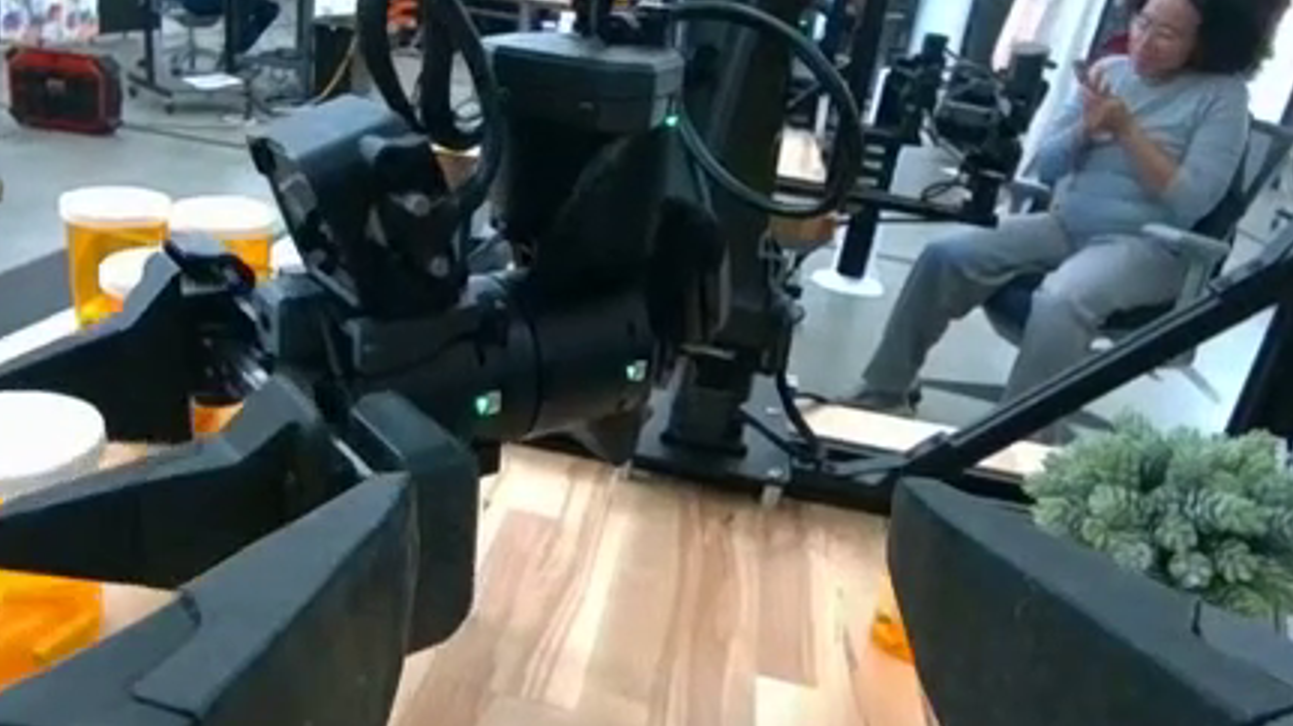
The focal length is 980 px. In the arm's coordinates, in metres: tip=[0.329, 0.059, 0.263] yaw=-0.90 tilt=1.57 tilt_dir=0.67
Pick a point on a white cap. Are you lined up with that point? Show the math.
White cap: pixel (1, 442)
Where the gripper would land if it went straight down: below the image
Error right in the image ≈ -0.149 m
Error up in the image ≈ 0.122 m
Image right, in the arm's axes = (cos(yaw), sin(yaw)) = (cos(-0.90), sin(-0.90)) = (0.622, -0.783)
Image up, in the arm's axes = (-sin(yaw), cos(yaw)) = (0.783, 0.622)
Move = error right * image right + error up * image up = -0.149 * (0.622, -0.783) + 0.122 * (0.783, 0.622) = (0.003, 0.193) m
Target = tip + move = (0.329, 0.059) + (0.003, 0.193) = (0.332, 0.252) m
Distance to move = sqrt(0.003^2 + 0.193^2) = 0.193 m
Lined up (within 0.02 m)? 0.193 >= 0.02, so no
